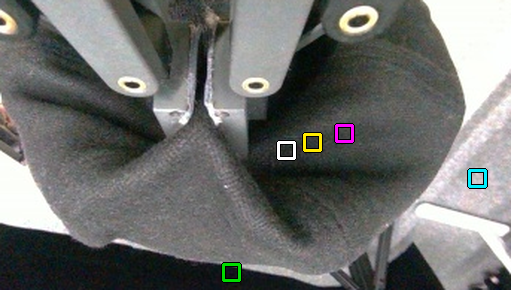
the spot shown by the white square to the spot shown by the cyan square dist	161.6 cm
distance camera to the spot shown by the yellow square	10.5 cm
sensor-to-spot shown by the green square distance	145.0 cm
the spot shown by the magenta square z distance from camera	10.5 cm
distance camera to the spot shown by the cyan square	141.2 cm
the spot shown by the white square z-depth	10.6 cm
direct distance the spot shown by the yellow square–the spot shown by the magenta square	1.1 cm
